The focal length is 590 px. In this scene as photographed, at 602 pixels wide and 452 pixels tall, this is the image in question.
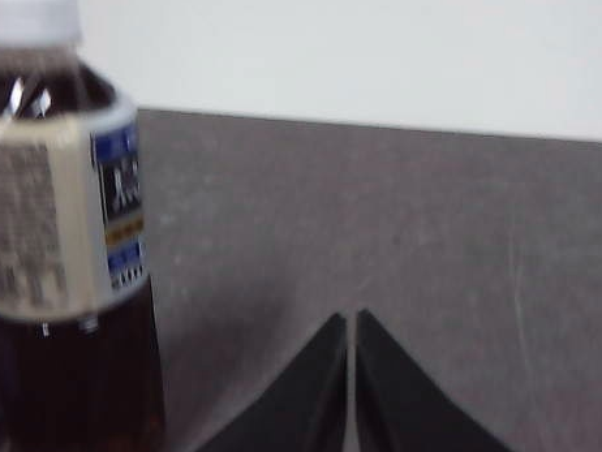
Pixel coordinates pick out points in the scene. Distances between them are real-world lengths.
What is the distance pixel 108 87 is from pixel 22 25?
3.1cm

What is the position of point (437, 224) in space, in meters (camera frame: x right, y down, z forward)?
(0.117, -0.001, 0.496)

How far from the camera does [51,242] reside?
201 mm

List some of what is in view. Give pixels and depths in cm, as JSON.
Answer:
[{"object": "dark tea bottle", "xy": [57, 233], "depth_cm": 20.1}]

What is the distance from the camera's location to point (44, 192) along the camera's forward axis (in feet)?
0.634

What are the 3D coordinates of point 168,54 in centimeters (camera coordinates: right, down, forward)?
(-15.6, -20.4, 70.0)

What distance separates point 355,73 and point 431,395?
643 millimetres

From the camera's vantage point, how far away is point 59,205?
19.6cm

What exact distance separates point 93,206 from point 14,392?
0.283 ft

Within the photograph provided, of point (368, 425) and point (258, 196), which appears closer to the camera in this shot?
point (368, 425)

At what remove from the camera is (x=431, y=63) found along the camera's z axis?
2.231ft

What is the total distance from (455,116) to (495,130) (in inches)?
2.18

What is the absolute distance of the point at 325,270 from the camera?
428mm

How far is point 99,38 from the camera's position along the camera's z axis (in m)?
0.696

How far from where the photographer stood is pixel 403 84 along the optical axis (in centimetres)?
69.5

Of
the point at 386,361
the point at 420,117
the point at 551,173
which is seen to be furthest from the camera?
the point at 420,117

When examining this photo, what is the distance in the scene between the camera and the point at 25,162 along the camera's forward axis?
0.617 feet

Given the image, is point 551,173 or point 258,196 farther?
point 551,173
